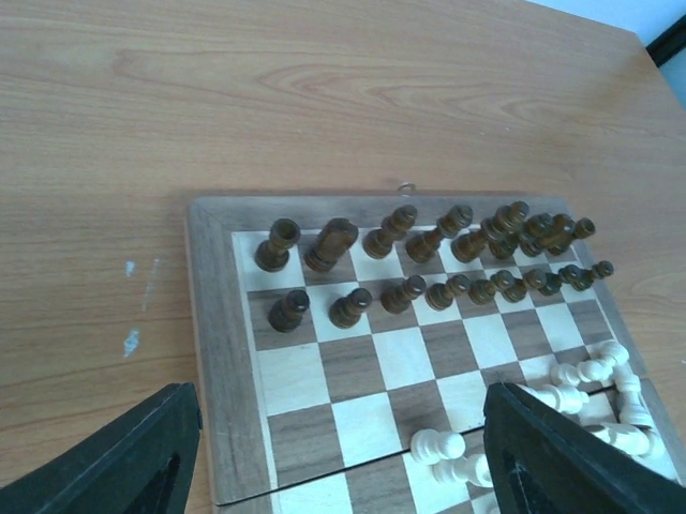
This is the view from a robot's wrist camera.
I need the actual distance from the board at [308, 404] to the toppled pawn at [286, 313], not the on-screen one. Approximately 4.4 centimeters.
